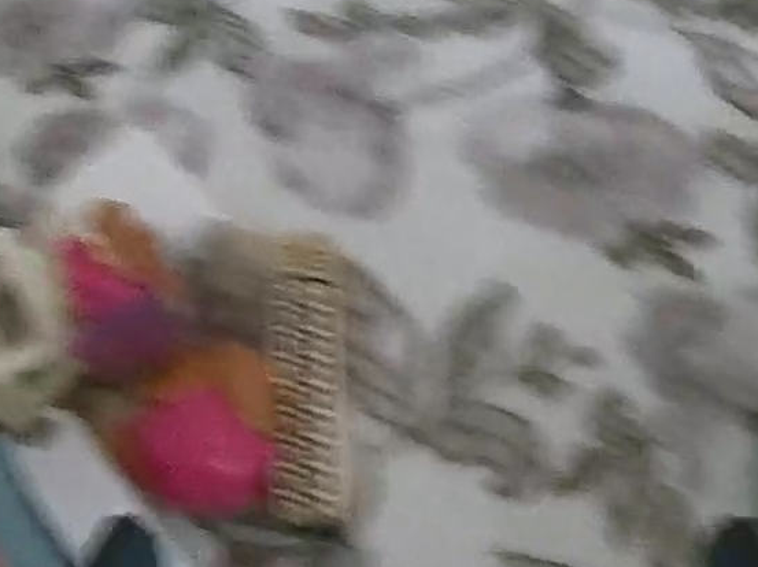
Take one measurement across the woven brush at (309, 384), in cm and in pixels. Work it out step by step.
Real size ≈ 7.9 cm
Endpoints: (304, 530), (315, 239)
Apparent size = √((315 − 304)² + (530 − 239)²) = 291 px
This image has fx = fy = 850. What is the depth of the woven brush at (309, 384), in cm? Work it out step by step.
Depth = focal length × real size / apparent size = 850 × 7.9 / 291 = 23.1 cm
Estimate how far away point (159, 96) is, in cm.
27.5
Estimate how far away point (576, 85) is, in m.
0.28
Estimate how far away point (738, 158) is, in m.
0.27
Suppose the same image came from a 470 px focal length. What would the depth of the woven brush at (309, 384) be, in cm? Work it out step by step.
Depth = focal length × real size / apparent size = 470 × 7.9 / 291 = 12.8 cm
